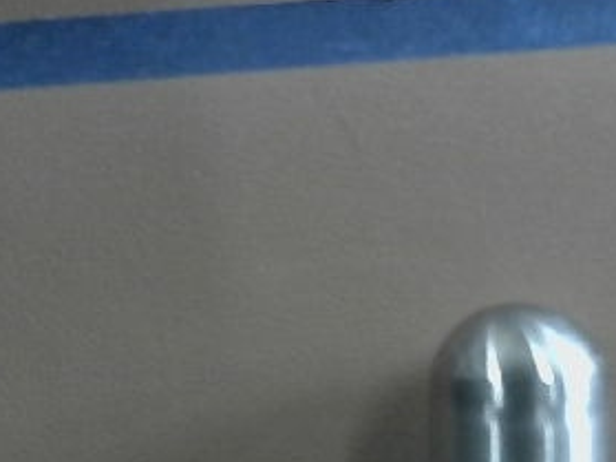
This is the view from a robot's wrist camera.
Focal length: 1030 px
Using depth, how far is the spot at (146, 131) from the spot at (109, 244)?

0.018 m

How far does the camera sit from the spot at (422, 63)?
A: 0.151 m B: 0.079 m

A

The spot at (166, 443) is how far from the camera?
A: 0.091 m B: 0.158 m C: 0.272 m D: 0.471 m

B

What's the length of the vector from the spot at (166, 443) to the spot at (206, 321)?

0.019 m

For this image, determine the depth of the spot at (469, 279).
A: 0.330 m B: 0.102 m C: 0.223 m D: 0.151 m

D

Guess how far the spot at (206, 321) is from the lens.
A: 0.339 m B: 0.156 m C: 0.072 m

B

